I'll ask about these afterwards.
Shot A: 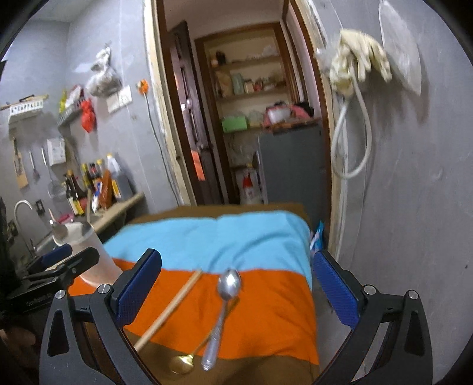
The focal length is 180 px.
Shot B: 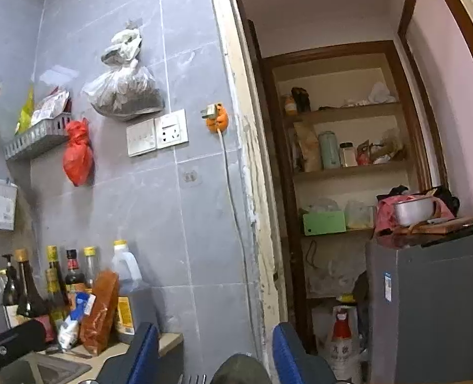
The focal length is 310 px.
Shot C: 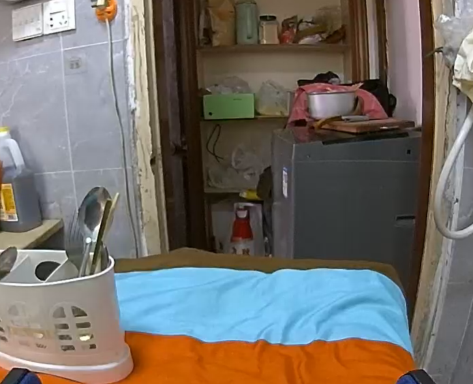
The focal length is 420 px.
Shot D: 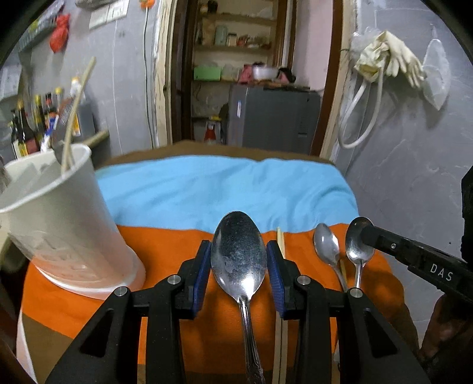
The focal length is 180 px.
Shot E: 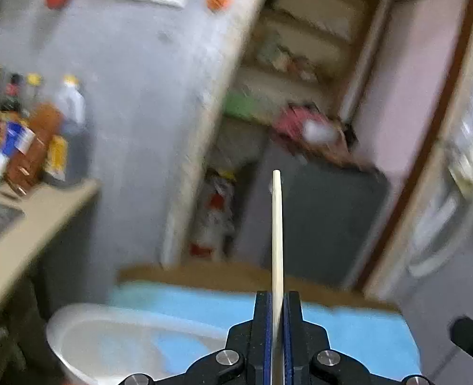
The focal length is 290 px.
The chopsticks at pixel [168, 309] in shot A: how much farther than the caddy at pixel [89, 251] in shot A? about 9 cm
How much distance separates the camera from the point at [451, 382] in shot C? about 100 cm
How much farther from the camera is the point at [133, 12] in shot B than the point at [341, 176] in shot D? 50 cm
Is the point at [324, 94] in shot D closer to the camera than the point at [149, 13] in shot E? no
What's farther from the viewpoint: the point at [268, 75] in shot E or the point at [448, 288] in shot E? the point at [268, 75] in shot E
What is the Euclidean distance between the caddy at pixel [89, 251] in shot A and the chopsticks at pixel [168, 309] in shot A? about 15 cm
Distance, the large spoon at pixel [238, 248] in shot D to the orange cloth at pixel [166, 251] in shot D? about 10 cm
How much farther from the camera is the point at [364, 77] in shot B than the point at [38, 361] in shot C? 151 cm
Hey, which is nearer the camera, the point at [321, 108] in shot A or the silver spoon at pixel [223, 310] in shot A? the silver spoon at pixel [223, 310] in shot A
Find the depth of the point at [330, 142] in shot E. about 137 cm
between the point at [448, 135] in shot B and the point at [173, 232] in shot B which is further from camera the point at [448, 135] in shot B
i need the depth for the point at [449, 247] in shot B about 84 cm
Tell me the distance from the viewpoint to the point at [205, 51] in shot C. about 213 cm
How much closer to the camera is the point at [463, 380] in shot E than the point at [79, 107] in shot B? 34 cm
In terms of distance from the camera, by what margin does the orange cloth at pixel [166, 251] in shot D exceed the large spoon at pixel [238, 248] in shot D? about 6 cm
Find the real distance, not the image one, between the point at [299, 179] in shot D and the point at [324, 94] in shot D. about 66 cm
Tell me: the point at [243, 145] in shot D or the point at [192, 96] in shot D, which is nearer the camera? the point at [243, 145] in shot D
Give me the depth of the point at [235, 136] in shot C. about 216 cm
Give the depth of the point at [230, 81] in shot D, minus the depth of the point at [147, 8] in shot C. 64 cm
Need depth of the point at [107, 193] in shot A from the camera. about 73 cm
